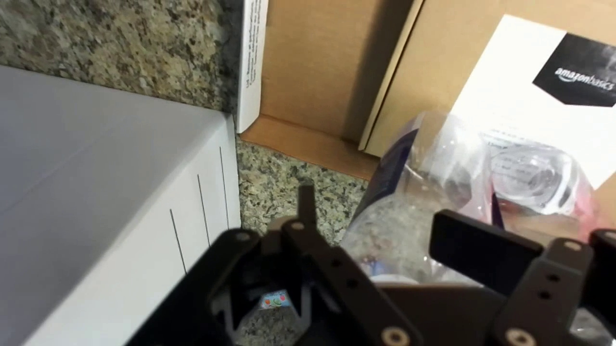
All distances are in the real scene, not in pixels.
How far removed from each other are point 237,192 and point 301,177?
3.19 inches

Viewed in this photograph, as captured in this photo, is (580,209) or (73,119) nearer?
(580,209)

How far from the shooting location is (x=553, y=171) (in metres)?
0.270

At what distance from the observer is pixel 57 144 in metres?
0.273

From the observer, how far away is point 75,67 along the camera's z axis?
348mm

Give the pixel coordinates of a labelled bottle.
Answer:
(409, 206)

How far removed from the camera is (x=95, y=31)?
319mm

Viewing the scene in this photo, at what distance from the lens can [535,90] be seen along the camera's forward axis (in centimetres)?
24.0

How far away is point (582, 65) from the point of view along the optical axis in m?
0.225

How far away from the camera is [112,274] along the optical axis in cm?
21.2

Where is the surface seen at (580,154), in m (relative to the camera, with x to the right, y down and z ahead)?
(0.201, -0.014, 0.262)

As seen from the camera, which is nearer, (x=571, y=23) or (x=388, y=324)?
(x=388, y=324)

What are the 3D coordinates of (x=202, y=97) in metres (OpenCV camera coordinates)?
(-0.103, -0.073, 0.338)

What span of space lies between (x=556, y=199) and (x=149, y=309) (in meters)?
0.318

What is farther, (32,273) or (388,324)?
(32,273)

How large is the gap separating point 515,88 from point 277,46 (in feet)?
0.586

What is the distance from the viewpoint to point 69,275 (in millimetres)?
189

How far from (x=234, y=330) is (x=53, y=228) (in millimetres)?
172
